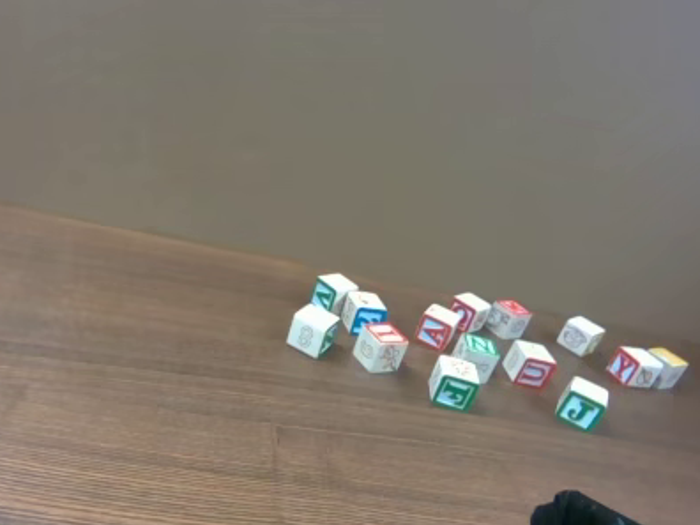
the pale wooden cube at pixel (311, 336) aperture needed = 3.8cm
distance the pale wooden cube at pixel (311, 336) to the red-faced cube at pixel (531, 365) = 20.5cm
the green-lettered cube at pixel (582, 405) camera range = 47.3cm
